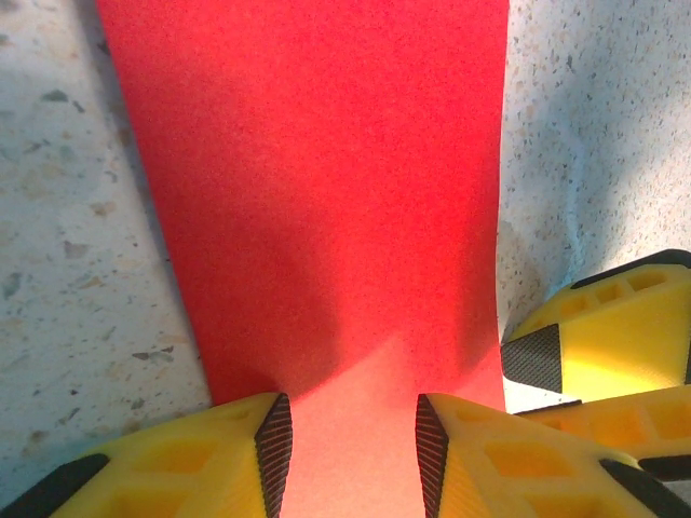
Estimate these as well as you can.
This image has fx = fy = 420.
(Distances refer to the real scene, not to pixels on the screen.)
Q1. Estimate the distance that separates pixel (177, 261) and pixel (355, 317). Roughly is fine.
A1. 4cm.

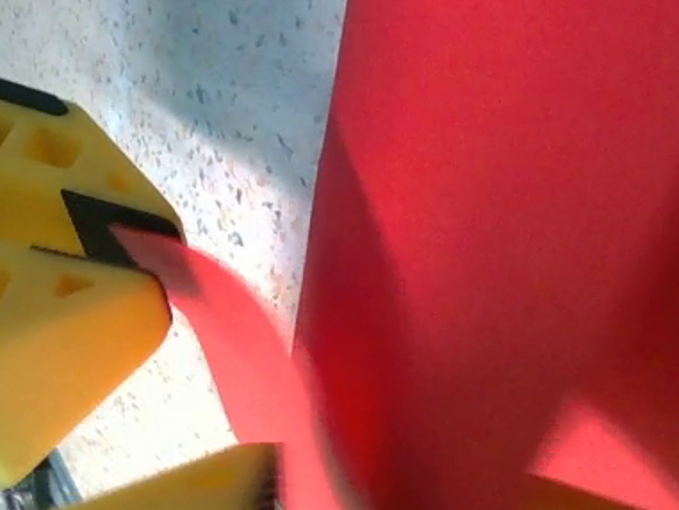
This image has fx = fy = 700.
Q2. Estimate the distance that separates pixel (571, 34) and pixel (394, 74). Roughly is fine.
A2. 3cm.

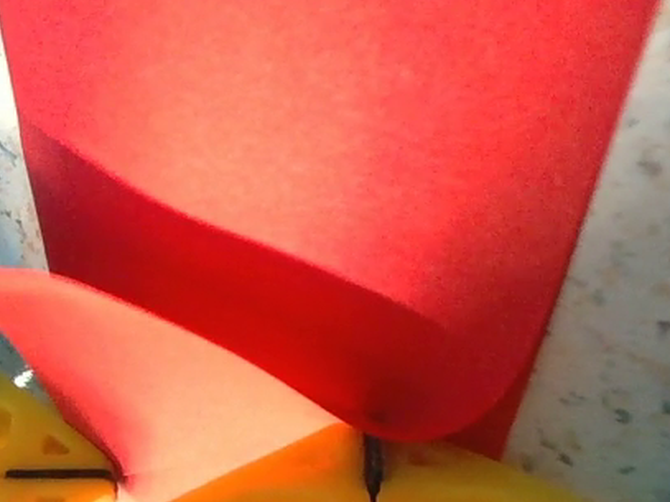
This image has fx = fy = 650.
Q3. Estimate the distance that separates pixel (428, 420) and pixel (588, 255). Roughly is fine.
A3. 4cm.

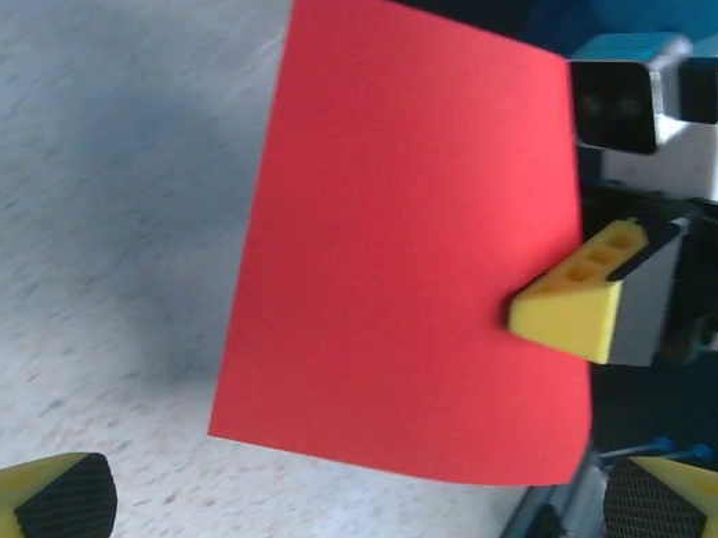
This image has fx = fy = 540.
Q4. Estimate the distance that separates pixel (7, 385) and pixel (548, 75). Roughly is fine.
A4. 25cm.

